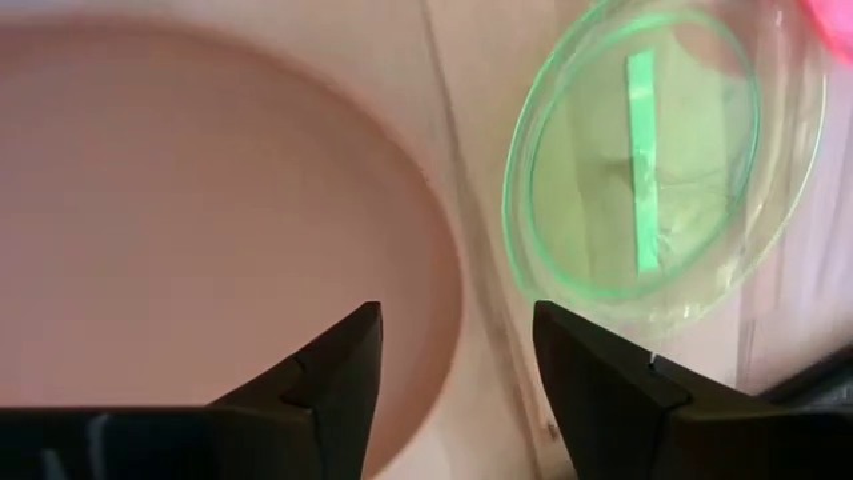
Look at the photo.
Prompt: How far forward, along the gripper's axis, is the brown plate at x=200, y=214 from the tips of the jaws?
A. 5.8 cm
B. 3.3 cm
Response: B

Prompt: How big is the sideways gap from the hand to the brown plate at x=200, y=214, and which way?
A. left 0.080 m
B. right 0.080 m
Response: A

